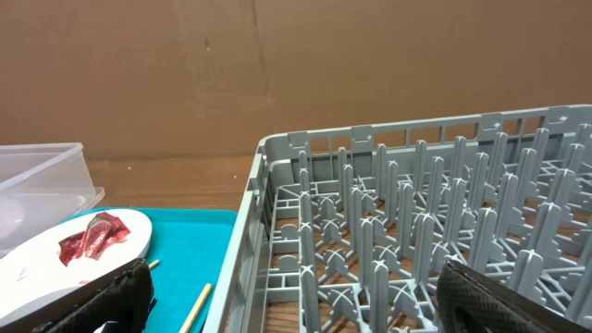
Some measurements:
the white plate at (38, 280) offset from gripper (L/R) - 31.0 cm left
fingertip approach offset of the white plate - 19.5 cm
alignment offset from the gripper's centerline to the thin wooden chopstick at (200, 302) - 9.6 cm left / 18.2 cm down
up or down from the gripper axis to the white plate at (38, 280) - down
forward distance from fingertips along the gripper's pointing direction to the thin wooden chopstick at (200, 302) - 14.6 cm
